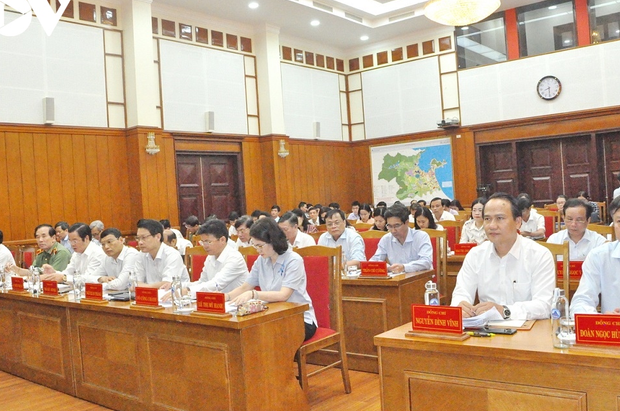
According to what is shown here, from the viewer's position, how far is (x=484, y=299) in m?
2.80

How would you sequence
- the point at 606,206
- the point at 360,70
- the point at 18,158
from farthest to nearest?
the point at 360,70 → the point at 606,206 → the point at 18,158

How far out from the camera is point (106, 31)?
8.99m

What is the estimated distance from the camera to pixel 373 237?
5352mm

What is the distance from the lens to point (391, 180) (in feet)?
42.3

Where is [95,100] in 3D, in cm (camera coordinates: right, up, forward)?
(-337, 164, 886)

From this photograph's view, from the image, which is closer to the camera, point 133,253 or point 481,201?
point 133,253

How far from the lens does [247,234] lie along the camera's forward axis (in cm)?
582

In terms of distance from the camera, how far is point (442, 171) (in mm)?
12201

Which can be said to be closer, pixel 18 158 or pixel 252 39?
pixel 18 158

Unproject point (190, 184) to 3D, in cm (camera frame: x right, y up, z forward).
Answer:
(-219, 38, 1024)

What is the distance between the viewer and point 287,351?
3062 millimetres

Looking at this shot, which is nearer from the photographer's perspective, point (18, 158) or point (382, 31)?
point (18, 158)

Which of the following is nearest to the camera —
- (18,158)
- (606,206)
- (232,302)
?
(232,302)

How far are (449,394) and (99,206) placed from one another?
789 centimetres

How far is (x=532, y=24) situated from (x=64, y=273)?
9.88 meters

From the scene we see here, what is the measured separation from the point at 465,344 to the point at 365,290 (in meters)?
2.13

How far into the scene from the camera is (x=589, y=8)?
10553 mm

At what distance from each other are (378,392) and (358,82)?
10528 mm

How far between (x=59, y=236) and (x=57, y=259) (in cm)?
120

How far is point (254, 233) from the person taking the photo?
3420 millimetres

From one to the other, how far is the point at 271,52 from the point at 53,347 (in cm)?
829

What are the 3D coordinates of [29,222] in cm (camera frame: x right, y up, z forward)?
(-409, -25, 814)
